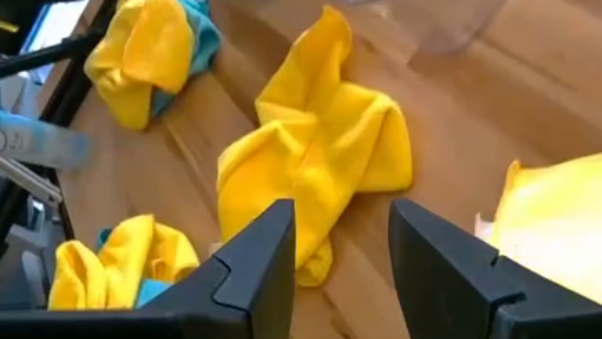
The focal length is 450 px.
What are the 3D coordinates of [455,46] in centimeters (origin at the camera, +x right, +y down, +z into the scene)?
(11.6, -9.2, 32.9)

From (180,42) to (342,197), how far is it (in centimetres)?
28.7

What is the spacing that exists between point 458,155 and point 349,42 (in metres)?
0.14

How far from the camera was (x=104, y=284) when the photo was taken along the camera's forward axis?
0.41 m

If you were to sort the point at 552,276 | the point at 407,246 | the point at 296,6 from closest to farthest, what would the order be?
the point at 407,246 < the point at 552,276 < the point at 296,6

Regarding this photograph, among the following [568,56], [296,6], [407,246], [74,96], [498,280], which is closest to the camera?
[498,280]

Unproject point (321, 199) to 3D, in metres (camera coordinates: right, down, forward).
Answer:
(0.016, 0.023, 0.346)

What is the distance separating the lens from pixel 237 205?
37.2 centimetres

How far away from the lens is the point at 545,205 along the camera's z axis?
9.57 inches

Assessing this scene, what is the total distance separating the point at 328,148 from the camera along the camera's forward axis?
1.163 feet

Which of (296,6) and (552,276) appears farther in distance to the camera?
(296,6)

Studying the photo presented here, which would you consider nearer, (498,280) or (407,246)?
(498,280)

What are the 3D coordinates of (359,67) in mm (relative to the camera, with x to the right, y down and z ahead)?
(50, -88, 382)

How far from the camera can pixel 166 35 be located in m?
0.50

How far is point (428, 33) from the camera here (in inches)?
13.62

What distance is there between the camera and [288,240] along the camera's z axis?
0.09 m

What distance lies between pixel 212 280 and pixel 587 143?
271 millimetres

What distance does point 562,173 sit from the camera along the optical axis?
0.848ft

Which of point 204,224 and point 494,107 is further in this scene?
point 204,224

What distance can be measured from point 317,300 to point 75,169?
19.31 inches

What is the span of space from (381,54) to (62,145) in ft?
1.62

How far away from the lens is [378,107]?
0.33m

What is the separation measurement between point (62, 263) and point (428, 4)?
1.308ft
